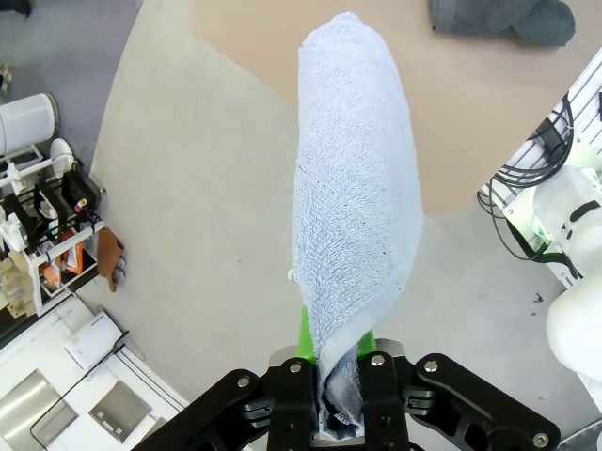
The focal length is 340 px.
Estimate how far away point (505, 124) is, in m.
0.429
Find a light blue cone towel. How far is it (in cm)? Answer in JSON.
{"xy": [357, 208], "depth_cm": 13.6}
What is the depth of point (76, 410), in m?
2.370
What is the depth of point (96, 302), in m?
3.027
